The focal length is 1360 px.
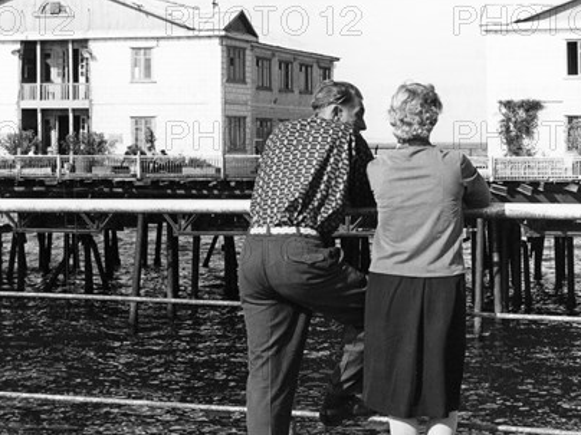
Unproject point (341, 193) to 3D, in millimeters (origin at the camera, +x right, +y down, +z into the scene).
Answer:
(181, -87, 4822)

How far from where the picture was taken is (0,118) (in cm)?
5609

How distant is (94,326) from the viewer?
30176 millimetres

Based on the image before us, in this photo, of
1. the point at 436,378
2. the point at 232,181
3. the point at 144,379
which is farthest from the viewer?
the point at 232,181

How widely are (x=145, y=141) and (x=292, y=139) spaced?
4977cm

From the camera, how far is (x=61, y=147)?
54313mm

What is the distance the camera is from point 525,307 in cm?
3485

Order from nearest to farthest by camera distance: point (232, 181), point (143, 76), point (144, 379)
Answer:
point (144, 379)
point (232, 181)
point (143, 76)

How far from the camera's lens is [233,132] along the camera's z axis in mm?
55699

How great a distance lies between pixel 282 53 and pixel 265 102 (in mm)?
3678

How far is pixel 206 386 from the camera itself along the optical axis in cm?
2247

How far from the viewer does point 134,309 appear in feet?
93.1

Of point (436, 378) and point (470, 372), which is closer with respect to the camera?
point (436, 378)

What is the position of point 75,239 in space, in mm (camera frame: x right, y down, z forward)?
(-5963, 598, 37888)

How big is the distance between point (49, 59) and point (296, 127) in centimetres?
5360

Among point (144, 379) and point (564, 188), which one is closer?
point (144, 379)

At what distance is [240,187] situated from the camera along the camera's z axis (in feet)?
135

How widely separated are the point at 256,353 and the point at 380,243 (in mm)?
600

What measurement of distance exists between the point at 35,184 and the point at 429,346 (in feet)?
135

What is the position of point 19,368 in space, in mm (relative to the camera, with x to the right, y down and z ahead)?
(-4791, 2668, 24167)

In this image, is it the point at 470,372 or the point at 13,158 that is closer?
the point at 470,372

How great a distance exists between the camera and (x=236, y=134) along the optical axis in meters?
56.0

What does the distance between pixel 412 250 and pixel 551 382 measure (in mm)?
18323
